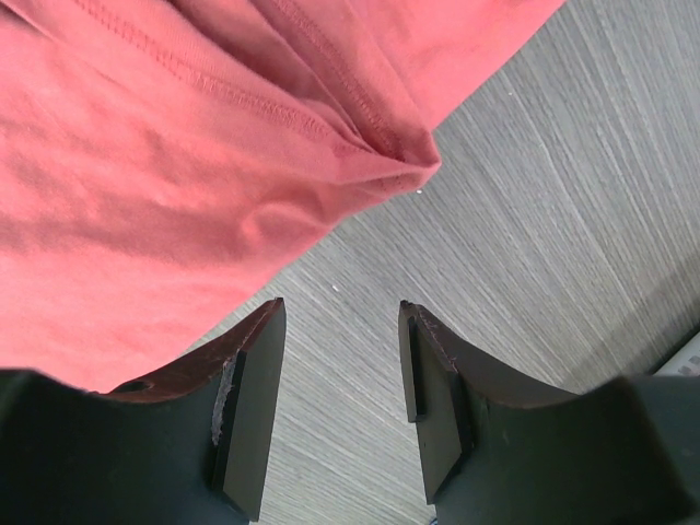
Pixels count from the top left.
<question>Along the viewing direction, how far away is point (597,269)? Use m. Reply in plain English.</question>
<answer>In this image, the depth of point (597,269) is roughly 0.269 m.</answer>
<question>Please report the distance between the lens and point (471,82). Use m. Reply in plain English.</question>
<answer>The z-distance from the camera to point (471,82) is 0.184 m.</answer>
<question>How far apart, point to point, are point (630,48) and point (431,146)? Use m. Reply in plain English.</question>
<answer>The distance from point (630,48) to point (431,146) is 0.138 m.</answer>
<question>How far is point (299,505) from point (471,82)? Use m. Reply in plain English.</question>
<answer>distance from point (299,505) to point (471,82) is roughly 0.264 m</answer>
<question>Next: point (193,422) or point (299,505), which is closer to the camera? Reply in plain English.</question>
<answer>In the depth comparison of point (193,422) and point (299,505), the closer one is point (193,422).</answer>
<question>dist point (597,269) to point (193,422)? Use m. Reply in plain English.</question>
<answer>Taking depth into account, point (597,269) and point (193,422) are 0.273 m apart.</answer>
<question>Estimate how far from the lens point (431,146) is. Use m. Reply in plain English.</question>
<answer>The estimated depth of point (431,146) from the camera is 0.166 m.</answer>
